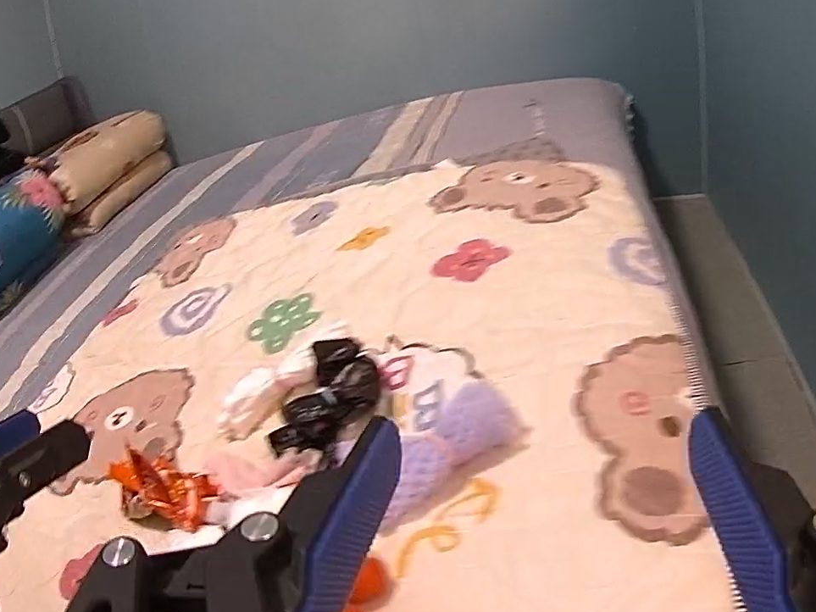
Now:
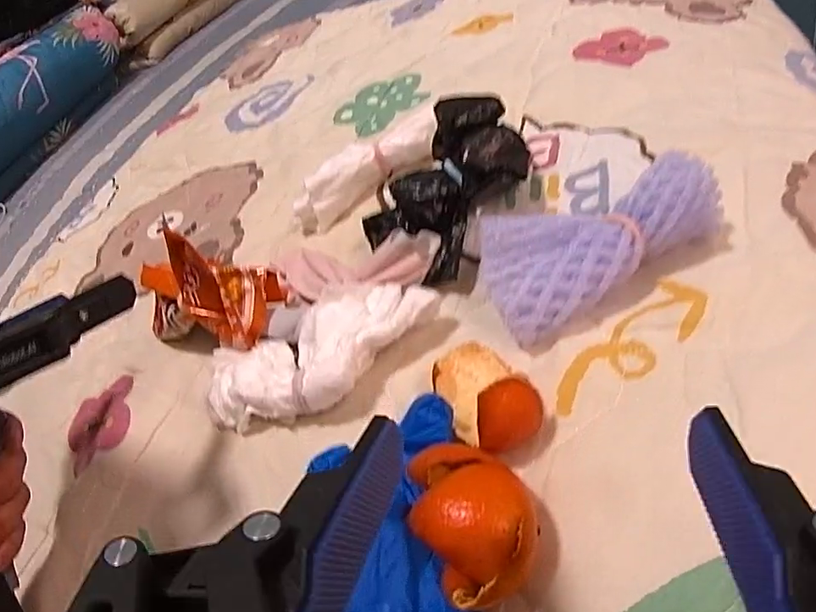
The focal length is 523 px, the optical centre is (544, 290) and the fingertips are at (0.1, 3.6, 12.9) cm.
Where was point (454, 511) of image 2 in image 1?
out of view
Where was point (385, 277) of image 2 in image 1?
[283, 483]
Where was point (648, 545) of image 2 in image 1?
out of view
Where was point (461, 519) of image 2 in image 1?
out of view
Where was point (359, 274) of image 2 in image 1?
[266, 478]
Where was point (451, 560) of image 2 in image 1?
out of view
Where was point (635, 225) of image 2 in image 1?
[445, 442]
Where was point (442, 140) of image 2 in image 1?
[320, 371]
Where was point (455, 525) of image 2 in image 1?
out of view
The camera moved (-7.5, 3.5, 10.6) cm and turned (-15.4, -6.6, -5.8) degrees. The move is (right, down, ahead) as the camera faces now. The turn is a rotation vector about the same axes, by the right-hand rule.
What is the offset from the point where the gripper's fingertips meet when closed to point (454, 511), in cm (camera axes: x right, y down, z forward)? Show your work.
In image 1: out of view, so can't triangulate
Estimated depth ~ 16.4 cm
Right of the camera ~ -3.0 cm
Down from the camera ~ 7.5 cm
From the fingertips = (right, down, depth) - fingertips = (-3.0, 7.5, 16.4) - (0.1, 3.6, 12.9) = (-3.1, 3.9, 3.5) cm
Would closing now pinch that exact spot? no
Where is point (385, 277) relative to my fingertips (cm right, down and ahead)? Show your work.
In image 1: (283, 483)
Lens distortion: too large to triangulate
Estimated depth ~ 26.5 cm
Right of the camera ~ -8.3 cm
Down from the camera ~ -0.7 cm
From the fingertips = (right, down, depth) - fingertips = (-8.3, -0.7, 26.5) - (0.1, 3.6, 12.9) = (-8.4, -4.3, 13.6) cm
Would closing now pinch that exact spot? no
